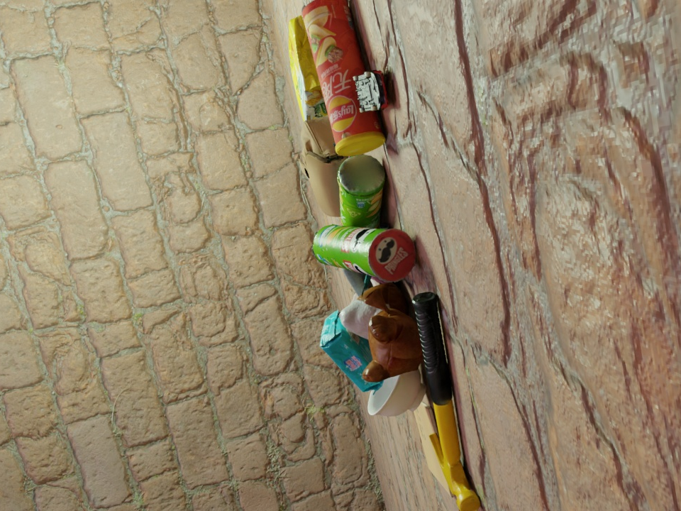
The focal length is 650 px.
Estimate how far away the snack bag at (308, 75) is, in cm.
136.2
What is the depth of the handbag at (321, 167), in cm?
133.3
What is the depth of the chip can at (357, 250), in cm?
96.6
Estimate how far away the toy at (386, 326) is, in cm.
102.5
